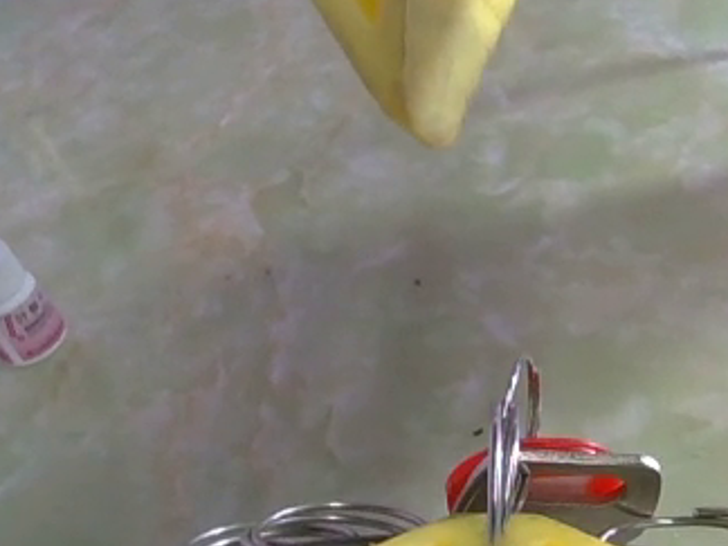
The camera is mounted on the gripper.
The remaining forward travel before the fingers are even with the small white bottle @ (5, 304) is 22.4cm.
To be in line with the small white bottle @ (5, 304), the fingertips should slide 19.9cm left.
